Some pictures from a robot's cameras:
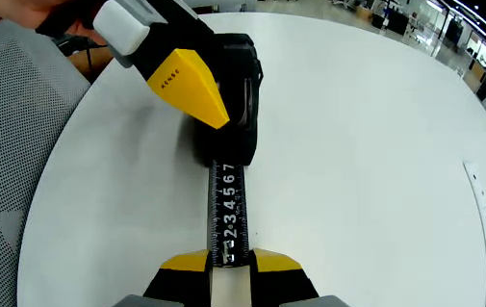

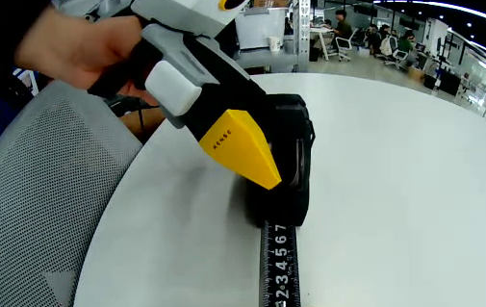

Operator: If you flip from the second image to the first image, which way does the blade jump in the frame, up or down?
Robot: up
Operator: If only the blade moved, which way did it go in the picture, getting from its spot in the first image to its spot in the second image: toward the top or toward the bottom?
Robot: toward the bottom
